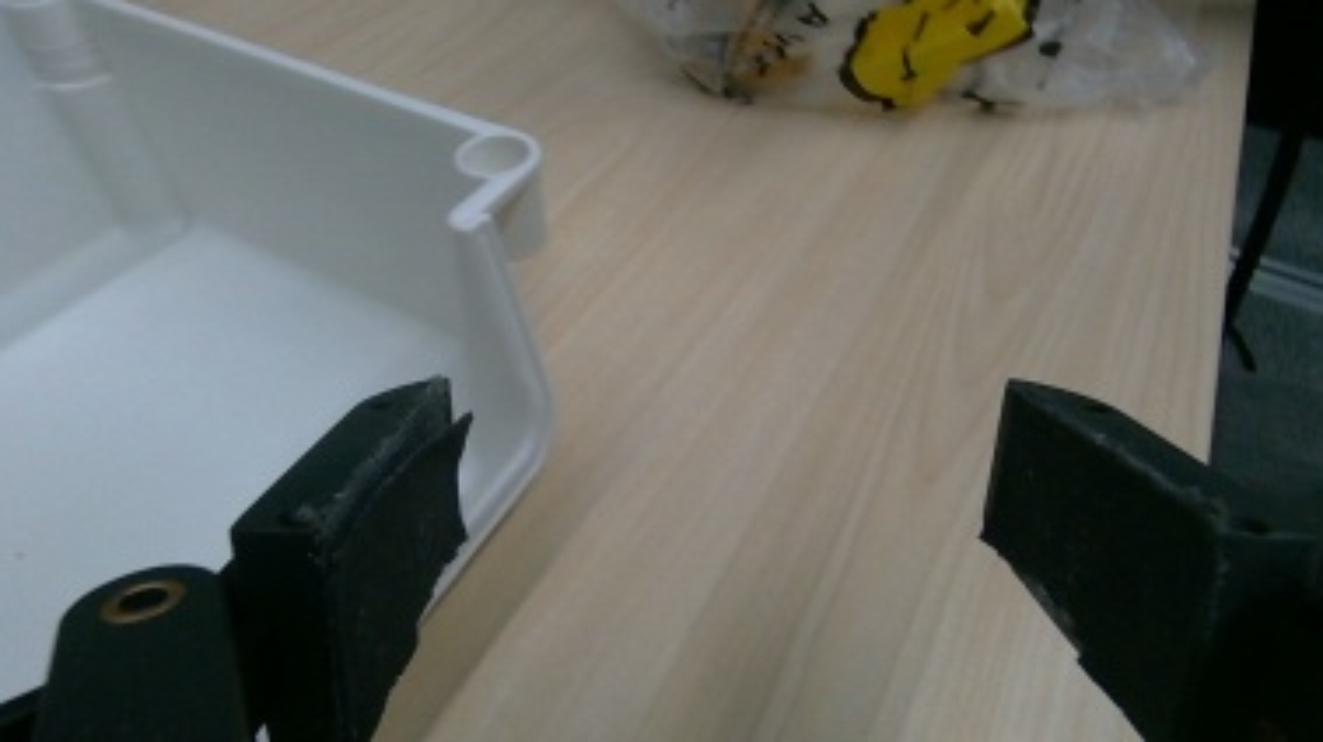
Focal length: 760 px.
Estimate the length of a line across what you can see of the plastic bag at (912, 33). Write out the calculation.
Real size ≈ 23.2 cm
Opposite edges: (656, 33), (1177, 33)
Size in pixels = 1177 - 656 = 521 px
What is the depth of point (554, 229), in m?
0.281
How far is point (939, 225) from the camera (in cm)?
28.4
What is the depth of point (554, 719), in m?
0.169
